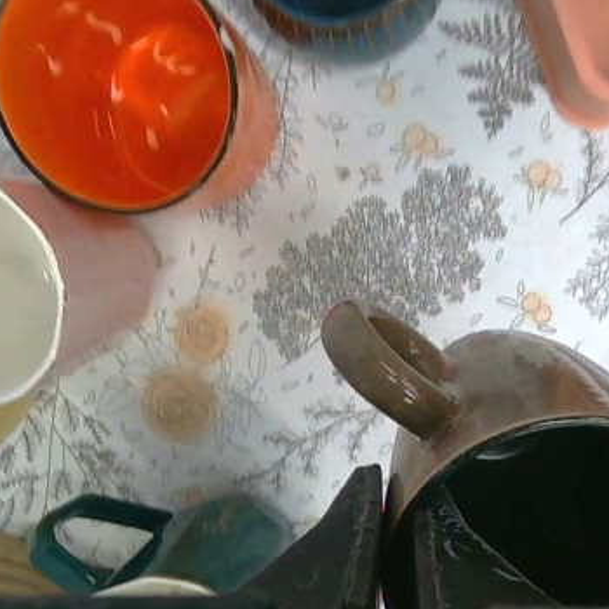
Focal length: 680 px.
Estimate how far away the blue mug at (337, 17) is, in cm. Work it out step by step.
True size ≈ 6.7 cm
Edges: (265, 17), (432, 17)
Size in the image = 432 - 265 = 167 px
Depth = focal length × true size / size in the image = 680 × 6.7 / 167 = 27.3 cm
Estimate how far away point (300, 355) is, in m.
0.34
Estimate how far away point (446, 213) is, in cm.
32.2
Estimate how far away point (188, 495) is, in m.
0.36
